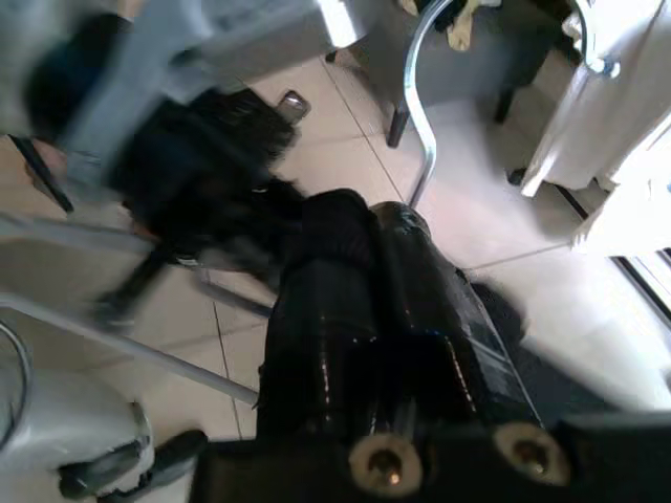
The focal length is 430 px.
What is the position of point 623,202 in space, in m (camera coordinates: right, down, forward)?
(0.654, -0.104, 0.928)

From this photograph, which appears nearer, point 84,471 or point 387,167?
point 84,471

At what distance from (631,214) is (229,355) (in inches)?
37.67

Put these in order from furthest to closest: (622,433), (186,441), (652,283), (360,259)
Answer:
1. (652,283)
2. (186,441)
3. (360,259)
4. (622,433)

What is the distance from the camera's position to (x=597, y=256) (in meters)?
1.033

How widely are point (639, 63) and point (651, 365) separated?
2.036ft

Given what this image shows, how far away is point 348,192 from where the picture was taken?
9.3 centimetres

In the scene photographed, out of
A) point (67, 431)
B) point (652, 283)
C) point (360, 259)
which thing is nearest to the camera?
point (360, 259)

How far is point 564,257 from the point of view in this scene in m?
1.022

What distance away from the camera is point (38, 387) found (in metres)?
0.334

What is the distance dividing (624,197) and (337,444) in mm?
1084

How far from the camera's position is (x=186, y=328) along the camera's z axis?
33.28 inches

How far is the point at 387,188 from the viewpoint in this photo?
1.125 meters

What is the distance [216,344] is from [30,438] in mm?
522

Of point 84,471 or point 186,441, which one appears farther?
point 186,441

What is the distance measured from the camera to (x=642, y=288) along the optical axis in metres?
0.985

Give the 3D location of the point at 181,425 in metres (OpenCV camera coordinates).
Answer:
(-0.278, 0.322, 0.746)

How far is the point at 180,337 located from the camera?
0.834 m

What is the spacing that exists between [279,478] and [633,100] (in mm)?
1036

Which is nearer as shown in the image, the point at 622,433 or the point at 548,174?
the point at 622,433

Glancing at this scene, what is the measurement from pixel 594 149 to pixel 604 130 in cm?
4.5

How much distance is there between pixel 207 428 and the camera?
747mm

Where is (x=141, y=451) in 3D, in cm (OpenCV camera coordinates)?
(-21.7, 22.6, 45.7)
